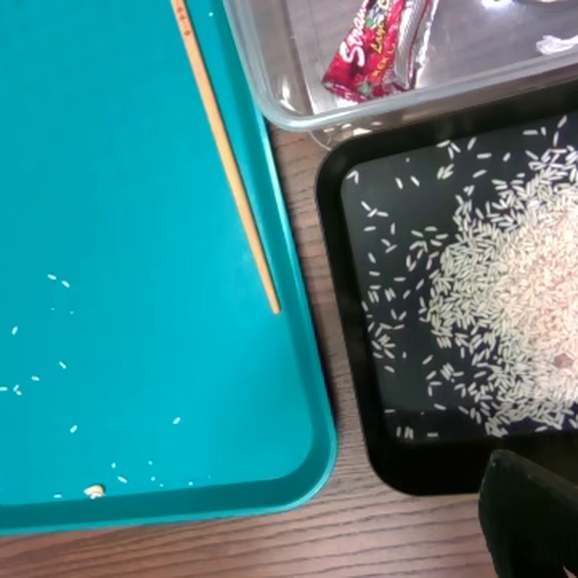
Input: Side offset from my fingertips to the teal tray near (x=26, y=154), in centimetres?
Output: 13.5 centimetres to the left
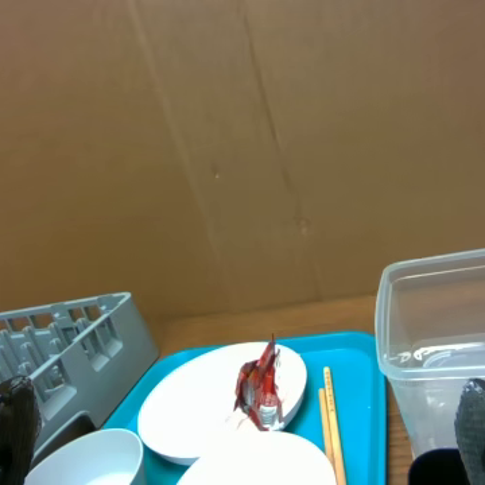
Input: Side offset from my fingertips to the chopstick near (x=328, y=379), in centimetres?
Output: 8.4 centimetres to the right
